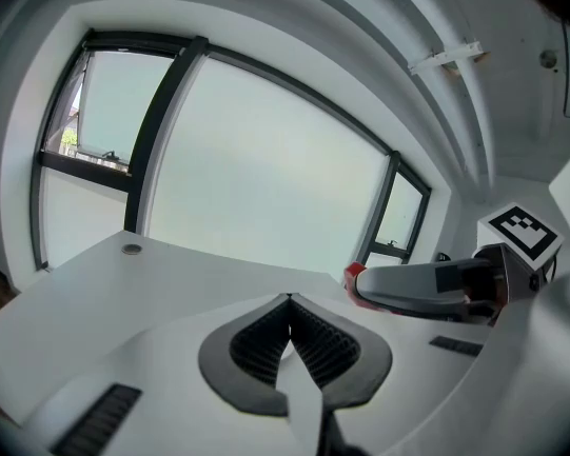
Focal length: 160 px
- Find the distance between the spot at pixel (375, 292) and the camera.
- The spot at pixel (375, 292) lies at roughly 10.0 cm from the camera.
- Of the spot at pixel (187, 218) and the spot at pixel (271, 252), is the latter farther from the camera? Yes or no?
- yes
- Work out how far the spot at pixel (153, 237) is from the camera's viewpoint.
- The camera depth at the spot at pixel (153, 237) is 76.9 cm.
- Tell me how far into the scene the spot at pixel (352, 260) sits, measured from the camera.
- From the lens, the spot at pixel (352, 260) is about 130.6 cm away.
